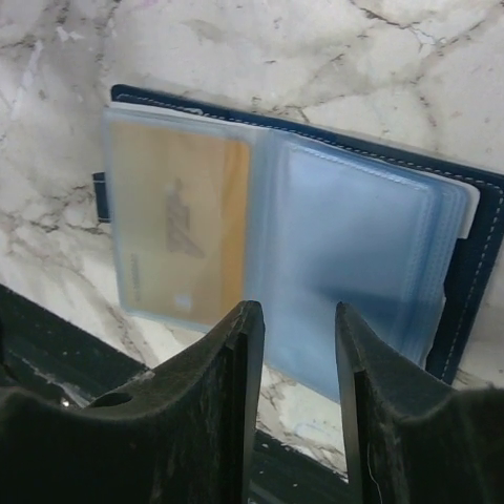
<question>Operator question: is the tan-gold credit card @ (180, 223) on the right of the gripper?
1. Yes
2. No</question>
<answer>2</answer>
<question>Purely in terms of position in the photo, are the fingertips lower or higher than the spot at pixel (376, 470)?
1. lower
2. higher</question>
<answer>2</answer>
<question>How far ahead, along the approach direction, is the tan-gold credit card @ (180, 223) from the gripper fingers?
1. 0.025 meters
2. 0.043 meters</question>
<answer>2</answer>
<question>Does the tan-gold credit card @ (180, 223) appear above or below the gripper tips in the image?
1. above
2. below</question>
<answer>1</answer>
